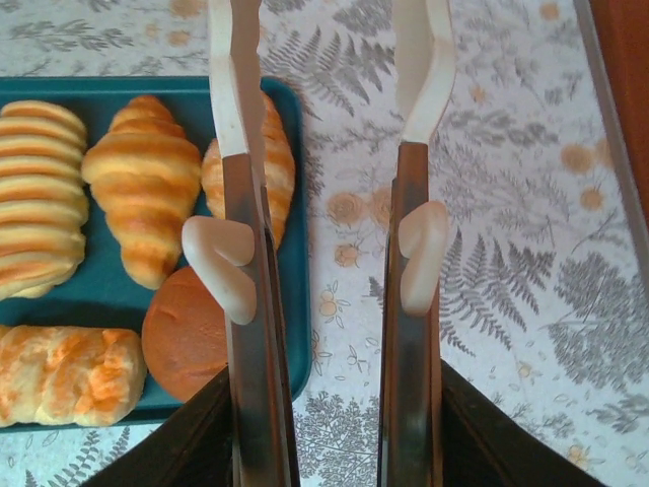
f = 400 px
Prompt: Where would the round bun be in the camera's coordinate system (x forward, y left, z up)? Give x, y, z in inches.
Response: (9.4, 3.4, -2.0)

